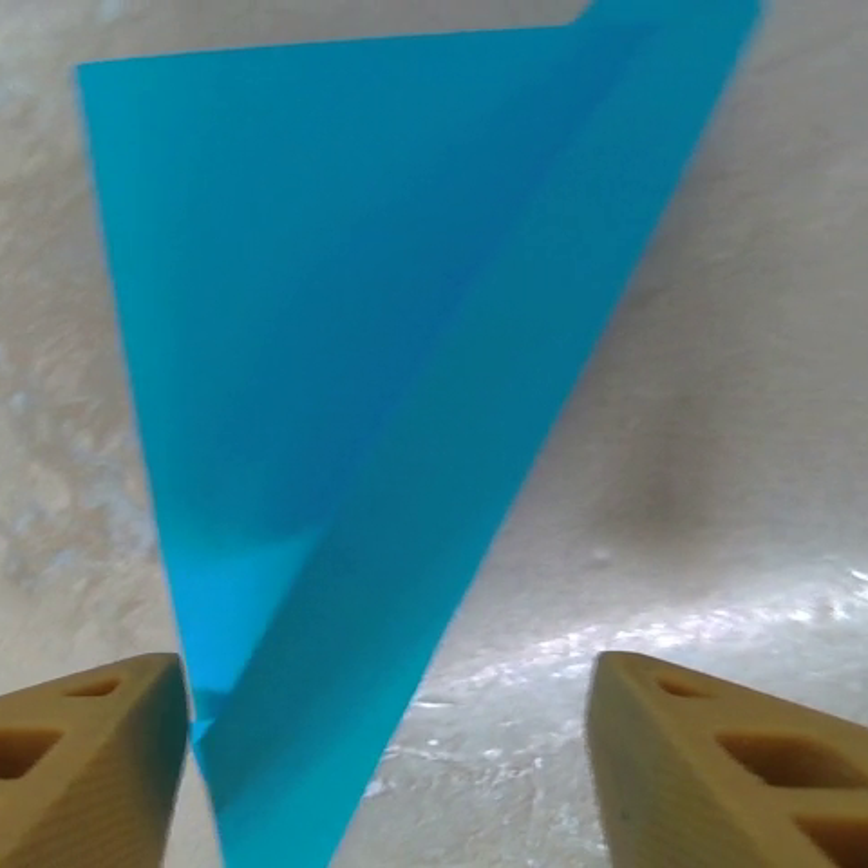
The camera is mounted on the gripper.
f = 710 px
Measured at the fingertips, my distance to the blue sheet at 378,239 is 6.4 cm.
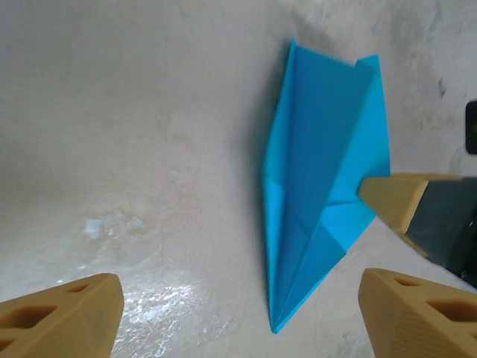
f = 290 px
Measured at the fingertips, my distance to the paper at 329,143 is 11.0 cm.
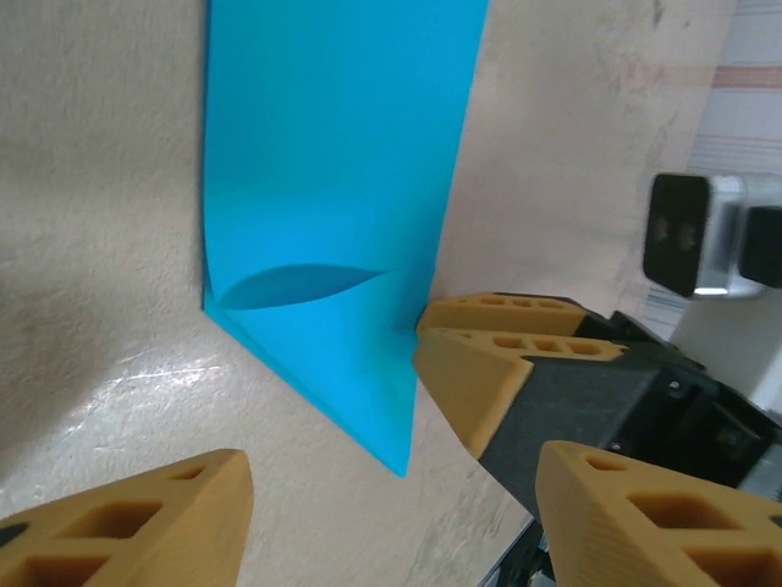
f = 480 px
Measured at the fingertips, my distance to the paper at 337,98 is 9.3 cm.
